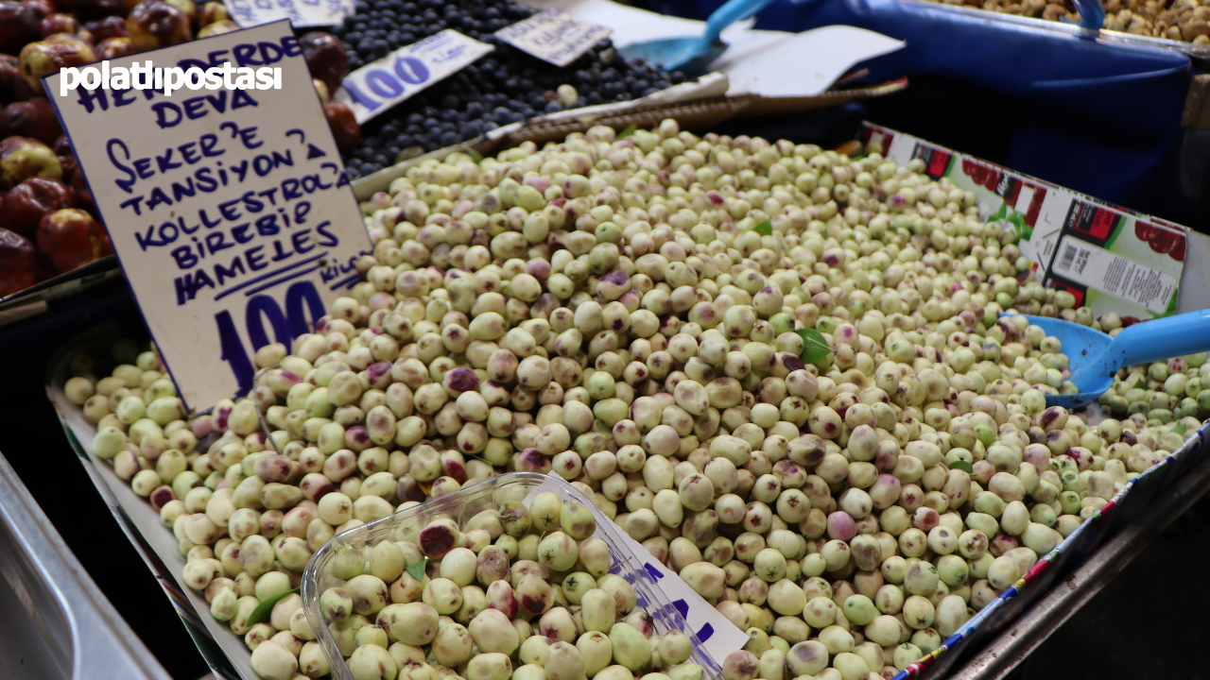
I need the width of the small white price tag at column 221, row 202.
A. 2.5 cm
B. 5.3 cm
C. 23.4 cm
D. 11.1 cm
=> D.
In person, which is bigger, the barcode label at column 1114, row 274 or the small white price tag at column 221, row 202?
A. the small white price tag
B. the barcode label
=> A.
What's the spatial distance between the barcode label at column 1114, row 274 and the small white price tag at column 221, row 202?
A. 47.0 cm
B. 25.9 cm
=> A.
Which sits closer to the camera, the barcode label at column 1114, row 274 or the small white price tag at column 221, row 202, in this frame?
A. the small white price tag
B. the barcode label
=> A.
